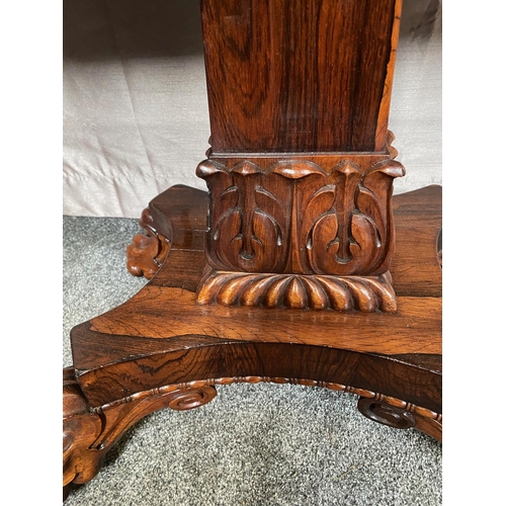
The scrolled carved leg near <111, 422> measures 8.0 cm across.
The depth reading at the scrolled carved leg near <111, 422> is 72.9 cm.
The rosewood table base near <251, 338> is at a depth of 69.5 cm.
